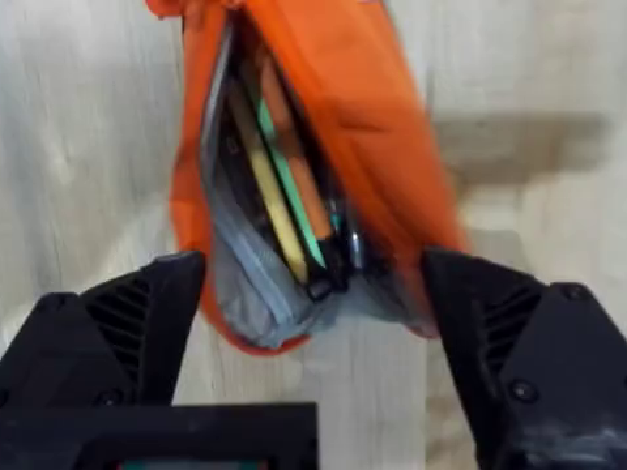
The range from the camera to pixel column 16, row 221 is 11.8 inches.
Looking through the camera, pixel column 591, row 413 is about 3.8 inches away.
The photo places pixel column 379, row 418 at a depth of 12.2 inches.
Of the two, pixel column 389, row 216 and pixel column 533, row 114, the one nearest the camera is pixel column 389, row 216.
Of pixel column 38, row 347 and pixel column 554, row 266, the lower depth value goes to pixel column 38, row 347.
